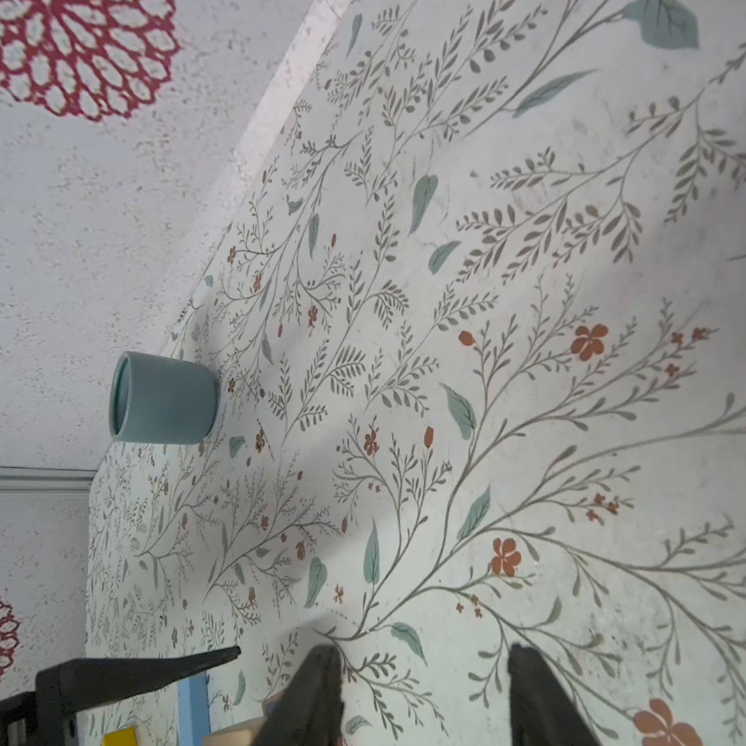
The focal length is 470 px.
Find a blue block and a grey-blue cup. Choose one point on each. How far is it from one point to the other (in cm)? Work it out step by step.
Blue block: pixel (194, 695), depth ≈ 38.8 cm
Grey-blue cup: pixel (166, 393), depth ≈ 41.0 cm
Offset across the image ≈ 23.8 cm
Depth offset = 41.0 − 38.8 = 2.2 cm
Straight-line distance = √(offset across the image² + depth offset²) = √(23.8² + 2.2²) = 23.9 cm
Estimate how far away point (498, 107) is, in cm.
23.0
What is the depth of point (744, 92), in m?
0.153
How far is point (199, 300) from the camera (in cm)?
51.6
